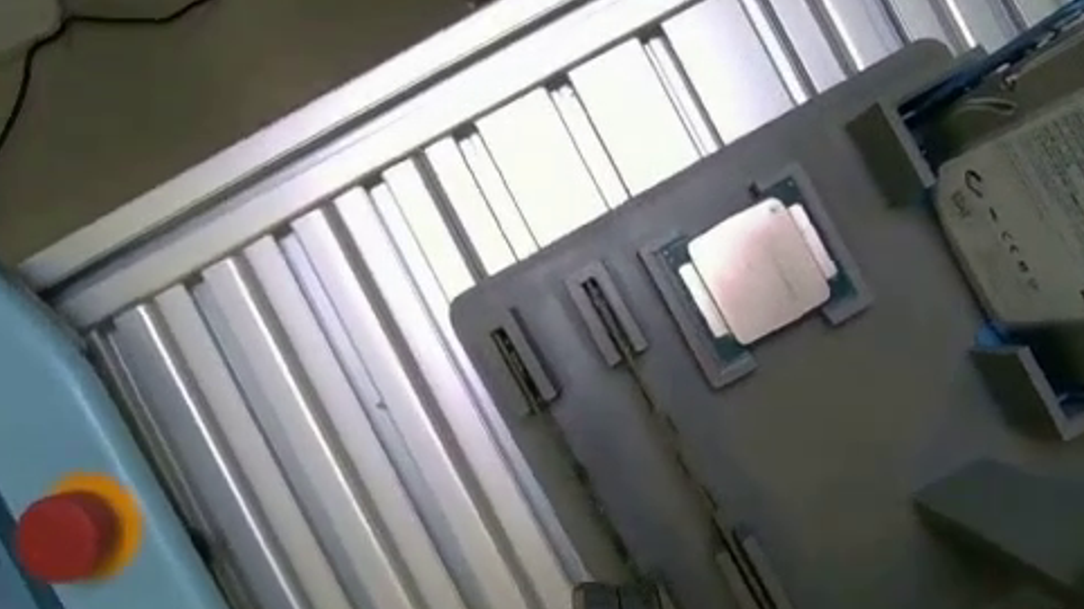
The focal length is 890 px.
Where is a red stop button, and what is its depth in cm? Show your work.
Pixel: (68, 533)
Edges: (68, 493), (68, 583)
Apparent size = 583 - 493 = 90 px
Physical size ≈ 2.9 cm
Distance from the camera = focal length × physical size / apparent size = 890 × 2.9 / 90 = 28.7 cm
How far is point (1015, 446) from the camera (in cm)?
31.9
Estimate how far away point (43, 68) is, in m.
1.263
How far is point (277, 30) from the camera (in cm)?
123.1
